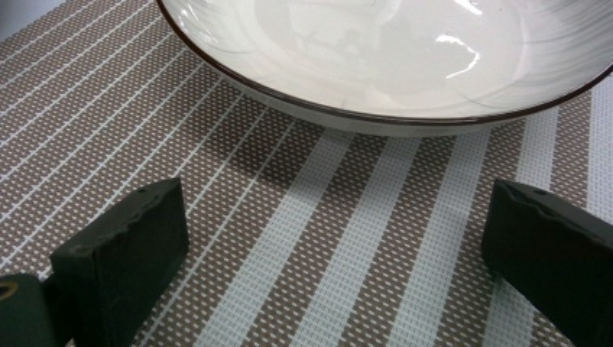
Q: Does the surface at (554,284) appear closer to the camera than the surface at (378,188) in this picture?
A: yes
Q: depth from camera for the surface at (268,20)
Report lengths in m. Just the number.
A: 0.141
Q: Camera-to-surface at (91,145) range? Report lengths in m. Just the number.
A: 0.114
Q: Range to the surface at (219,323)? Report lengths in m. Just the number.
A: 0.085
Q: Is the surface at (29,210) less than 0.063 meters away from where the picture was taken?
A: no
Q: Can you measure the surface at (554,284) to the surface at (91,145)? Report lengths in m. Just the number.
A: 0.143
